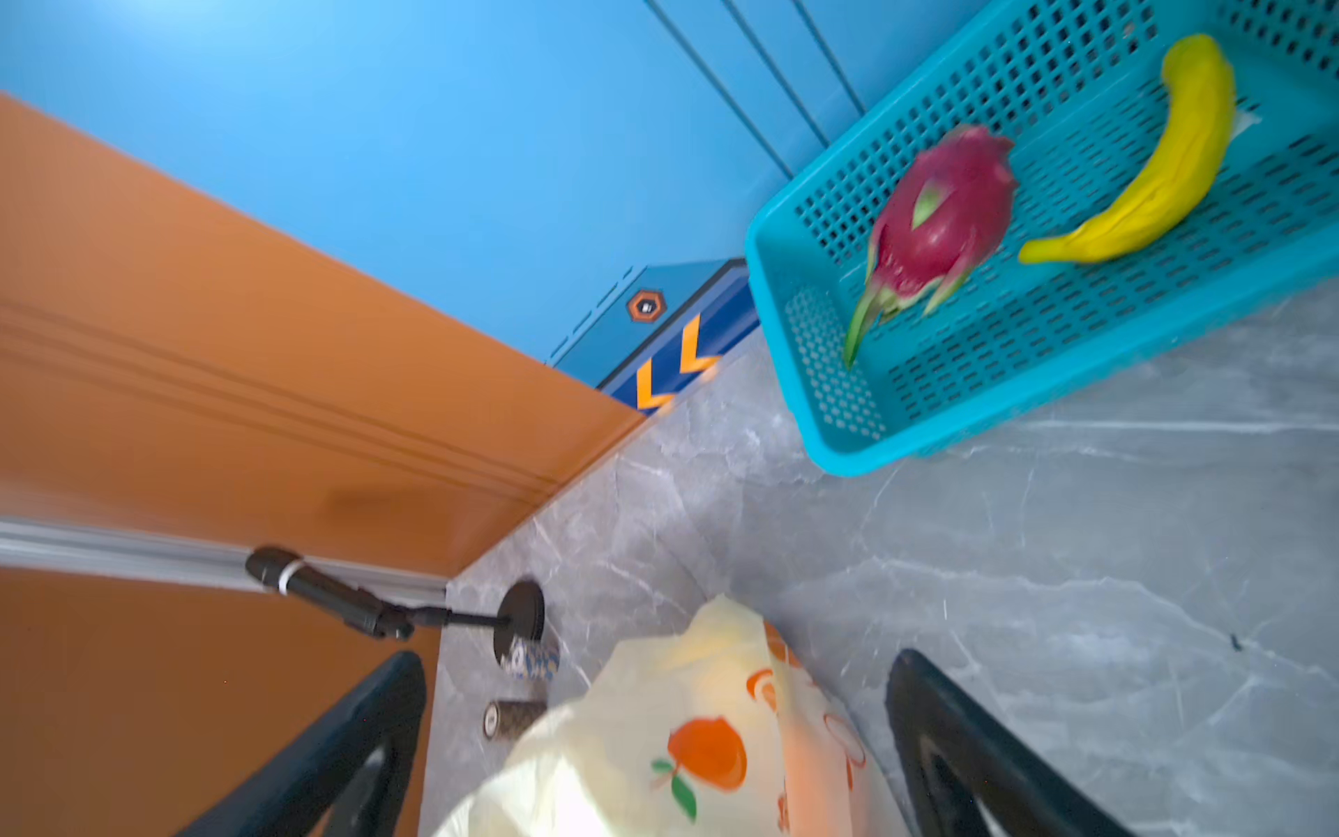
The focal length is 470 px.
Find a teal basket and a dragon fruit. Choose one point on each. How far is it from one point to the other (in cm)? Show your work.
Teal basket: at (1048, 71), depth ≈ 35.0 cm
Dragon fruit: at (941, 224), depth ≈ 33.8 cm
Difference across the image ≈ 14.2 cm
Depth difference = 35.0 - 33.8 = 1.2 cm
Total distance = sqrt(difference across the image^2 + depth difference^2) = sqrt(14.2^2 + 1.2^2) = 14.3 cm
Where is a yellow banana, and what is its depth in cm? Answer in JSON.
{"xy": [1174, 181], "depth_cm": 28.2}
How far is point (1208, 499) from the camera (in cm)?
25.4
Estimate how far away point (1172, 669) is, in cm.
24.4
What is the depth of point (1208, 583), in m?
0.245
